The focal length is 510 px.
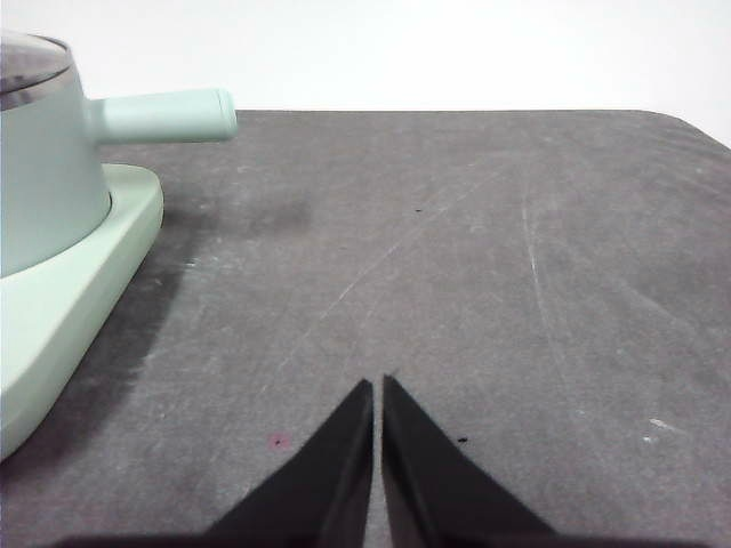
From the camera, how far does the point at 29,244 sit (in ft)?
0.872

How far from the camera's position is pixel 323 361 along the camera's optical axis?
295 millimetres

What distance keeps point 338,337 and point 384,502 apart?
0.363 feet

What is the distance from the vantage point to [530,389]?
27.9 cm

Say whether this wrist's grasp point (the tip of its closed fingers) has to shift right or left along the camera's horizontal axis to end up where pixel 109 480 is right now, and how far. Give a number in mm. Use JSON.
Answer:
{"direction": "left", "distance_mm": 119}

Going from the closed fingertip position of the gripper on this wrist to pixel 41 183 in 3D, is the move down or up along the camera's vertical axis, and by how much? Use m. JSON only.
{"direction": "up", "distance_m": 0.075}

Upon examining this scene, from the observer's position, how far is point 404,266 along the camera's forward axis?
0.378 meters

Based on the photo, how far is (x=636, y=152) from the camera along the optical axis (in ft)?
1.904

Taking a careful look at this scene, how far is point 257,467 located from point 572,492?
14.2cm

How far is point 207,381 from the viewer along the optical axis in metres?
0.279

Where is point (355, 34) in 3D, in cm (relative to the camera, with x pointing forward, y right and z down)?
(64.7, -2.4, -29.8)

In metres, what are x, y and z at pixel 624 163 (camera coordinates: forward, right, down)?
(0.553, 0.266, -0.116)

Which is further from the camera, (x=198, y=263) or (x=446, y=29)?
(x=446, y=29)

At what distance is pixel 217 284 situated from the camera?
354 millimetres

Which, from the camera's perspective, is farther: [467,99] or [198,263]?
[467,99]

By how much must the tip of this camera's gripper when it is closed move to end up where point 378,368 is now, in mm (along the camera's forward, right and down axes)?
(167, 1, 25)

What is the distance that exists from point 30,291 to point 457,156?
0.423 meters

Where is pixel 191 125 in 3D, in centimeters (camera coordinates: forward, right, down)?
(30.7, -10.9, -8.8)

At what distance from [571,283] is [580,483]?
0.163m

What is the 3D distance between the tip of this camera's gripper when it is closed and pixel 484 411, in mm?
160

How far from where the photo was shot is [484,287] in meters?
0.357

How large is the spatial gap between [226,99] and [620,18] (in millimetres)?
565

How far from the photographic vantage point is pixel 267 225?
16.74 inches

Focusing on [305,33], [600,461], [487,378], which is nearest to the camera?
[600,461]

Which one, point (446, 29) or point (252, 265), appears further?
point (446, 29)

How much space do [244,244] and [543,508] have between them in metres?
0.275

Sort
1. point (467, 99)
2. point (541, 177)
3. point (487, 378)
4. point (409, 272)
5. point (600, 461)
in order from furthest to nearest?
point (467, 99) → point (541, 177) → point (409, 272) → point (487, 378) → point (600, 461)
